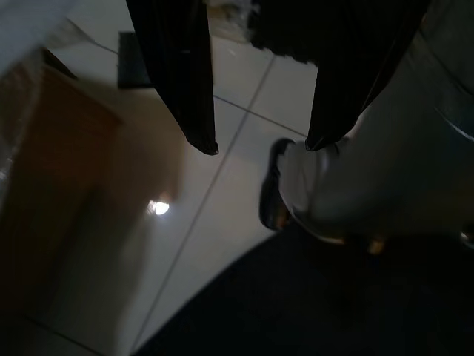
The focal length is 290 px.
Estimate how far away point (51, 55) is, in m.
0.362
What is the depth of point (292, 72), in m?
0.622
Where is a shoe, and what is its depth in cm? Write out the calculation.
Location: (274, 213)
Edge pixels: (273, 230), (278, 140)
Size in pixels = √((278 - 273)² + (230 - 140)²) = 90 px
Actual size ≈ 18.1 cm
Depth = focal length × actual size / size in pixels = 290 × 18.1 / 90 = 58.3 cm
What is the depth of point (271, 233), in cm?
57.2
